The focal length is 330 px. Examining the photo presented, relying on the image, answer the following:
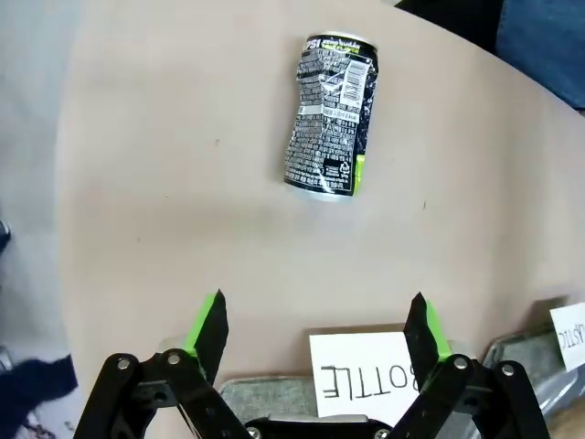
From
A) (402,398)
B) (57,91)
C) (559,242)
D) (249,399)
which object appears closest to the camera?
(57,91)

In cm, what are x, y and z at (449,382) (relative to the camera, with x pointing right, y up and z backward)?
(4.9, -4.9, -8.7)

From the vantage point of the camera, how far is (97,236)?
0.773 feet

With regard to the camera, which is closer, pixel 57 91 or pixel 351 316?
pixel 57 91

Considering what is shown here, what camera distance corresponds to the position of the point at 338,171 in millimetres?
214

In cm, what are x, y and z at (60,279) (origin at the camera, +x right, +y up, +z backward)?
(-20.1, -4.8, -23.6)

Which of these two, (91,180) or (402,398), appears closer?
(91,180)

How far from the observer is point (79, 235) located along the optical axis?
0.232 m

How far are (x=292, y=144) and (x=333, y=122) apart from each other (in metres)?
0.036

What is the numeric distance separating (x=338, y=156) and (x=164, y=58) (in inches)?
5.83

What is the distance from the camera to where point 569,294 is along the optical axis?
41.4 cm

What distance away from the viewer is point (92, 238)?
23.5 cm

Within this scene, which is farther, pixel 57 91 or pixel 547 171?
pixel 547 171

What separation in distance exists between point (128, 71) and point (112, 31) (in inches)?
1.51

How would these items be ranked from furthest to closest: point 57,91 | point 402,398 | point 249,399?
point 249,399
point 402,398
point 57,91

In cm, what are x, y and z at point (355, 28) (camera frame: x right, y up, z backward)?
(5.1, 16.0, -23.6)

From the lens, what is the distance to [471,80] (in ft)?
0.886

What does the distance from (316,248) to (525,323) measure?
1.207 feet

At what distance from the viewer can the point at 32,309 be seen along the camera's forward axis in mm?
235

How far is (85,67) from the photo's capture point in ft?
0.653

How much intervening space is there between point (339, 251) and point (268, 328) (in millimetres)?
96

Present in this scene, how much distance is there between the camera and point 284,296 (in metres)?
0.286

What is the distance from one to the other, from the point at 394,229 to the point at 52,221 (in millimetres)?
298
